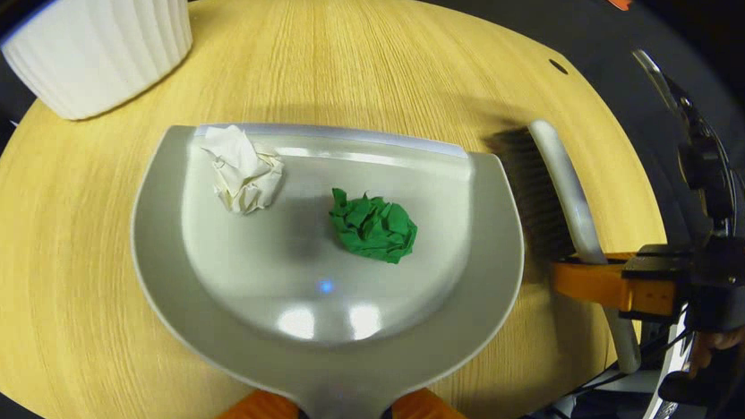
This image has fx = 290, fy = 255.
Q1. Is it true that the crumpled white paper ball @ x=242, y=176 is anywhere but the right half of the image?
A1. yes

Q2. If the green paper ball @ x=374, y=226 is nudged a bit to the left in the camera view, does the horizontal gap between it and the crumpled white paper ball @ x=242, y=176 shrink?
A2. yes

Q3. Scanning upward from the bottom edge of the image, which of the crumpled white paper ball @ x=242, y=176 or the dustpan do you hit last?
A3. the crumpled white paper ball

